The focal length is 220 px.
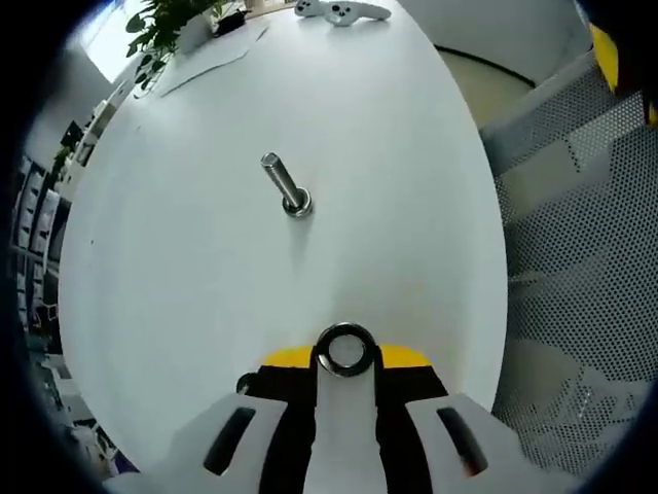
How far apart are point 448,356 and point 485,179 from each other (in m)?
0.15

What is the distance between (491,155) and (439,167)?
7.6cm

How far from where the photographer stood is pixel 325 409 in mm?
129

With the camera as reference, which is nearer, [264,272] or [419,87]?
[264,272]

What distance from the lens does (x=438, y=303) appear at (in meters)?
0.14

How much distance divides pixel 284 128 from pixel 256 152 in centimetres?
3.7

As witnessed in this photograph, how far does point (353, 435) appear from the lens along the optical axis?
0.401 feet

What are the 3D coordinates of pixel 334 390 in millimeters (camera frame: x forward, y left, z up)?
(132, 5, -101)

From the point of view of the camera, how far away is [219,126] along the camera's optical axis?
0.654 ft

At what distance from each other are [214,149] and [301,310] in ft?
0.63

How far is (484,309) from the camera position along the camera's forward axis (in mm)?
135

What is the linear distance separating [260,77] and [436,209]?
0.939 feet

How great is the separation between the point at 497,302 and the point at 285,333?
0.16 m

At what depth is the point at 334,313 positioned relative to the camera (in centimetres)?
14.5

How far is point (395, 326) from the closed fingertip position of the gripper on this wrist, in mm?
42

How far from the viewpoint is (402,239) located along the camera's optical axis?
0.15 metres

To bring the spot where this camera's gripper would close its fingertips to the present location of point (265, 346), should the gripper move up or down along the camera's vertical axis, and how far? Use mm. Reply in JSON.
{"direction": "down", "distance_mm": 21}

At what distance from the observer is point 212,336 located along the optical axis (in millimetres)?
147

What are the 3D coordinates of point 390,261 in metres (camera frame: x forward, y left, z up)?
(0.149, -0.034, -0.009)

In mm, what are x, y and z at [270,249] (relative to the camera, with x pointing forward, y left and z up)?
(158, 53, 0)

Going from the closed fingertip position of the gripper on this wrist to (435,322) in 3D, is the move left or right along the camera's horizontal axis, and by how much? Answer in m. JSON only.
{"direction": "right", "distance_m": 0.069}

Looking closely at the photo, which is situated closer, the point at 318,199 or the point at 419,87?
the point at 318,199

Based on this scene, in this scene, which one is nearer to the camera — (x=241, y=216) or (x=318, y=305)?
(x=318, y=305)

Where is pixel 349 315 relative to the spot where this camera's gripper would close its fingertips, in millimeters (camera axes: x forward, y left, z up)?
(19, -8, 6)

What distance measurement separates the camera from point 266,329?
146 mm
